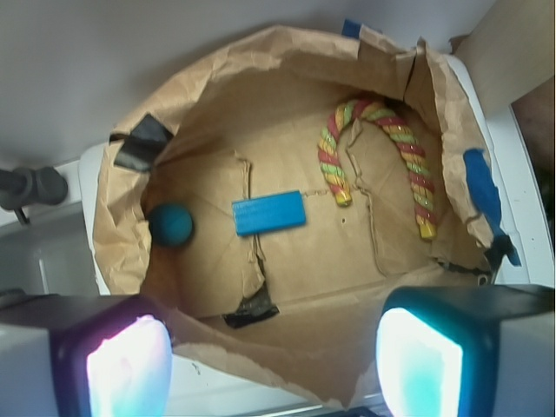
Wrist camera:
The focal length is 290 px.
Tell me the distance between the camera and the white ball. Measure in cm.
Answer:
Not in frame.
Judging from the image, how far is the flat bright blue rectangular block located at column 268, row 214 from point column 499, row 155? Measure in cm.
Answer:
23.9cm.
Point to a crumpled brown paper bag, then give the depth in cm.
Answer:
column 287, row 61, 20.9cm
